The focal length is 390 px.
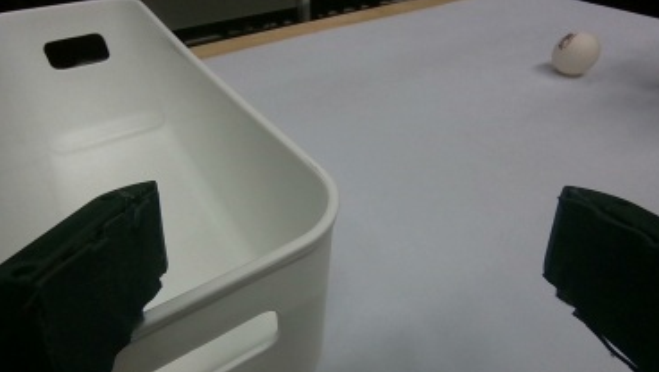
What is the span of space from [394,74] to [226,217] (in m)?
0.248

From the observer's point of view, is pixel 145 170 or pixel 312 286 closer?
pixel 312 286

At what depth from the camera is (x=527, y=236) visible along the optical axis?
9.01 inches

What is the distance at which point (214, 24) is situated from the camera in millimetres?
1483

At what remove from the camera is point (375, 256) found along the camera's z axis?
8.55 inches

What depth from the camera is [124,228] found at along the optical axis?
7.0 cm

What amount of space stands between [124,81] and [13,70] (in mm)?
69

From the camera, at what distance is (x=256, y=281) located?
0.315 feet

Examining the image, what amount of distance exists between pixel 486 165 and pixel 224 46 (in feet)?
1.242

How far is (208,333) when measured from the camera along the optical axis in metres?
0.097

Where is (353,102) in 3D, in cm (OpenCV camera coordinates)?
(2.2, -7.5, 35.2)

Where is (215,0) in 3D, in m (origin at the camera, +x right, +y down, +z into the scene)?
(-0.426, -0.694, 1.435)

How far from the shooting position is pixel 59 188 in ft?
0.815

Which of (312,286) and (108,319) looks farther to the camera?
(312,286)

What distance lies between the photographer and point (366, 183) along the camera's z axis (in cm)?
26.4

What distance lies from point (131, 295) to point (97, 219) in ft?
0.053

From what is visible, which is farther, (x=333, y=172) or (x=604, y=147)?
(x=604, y=147)
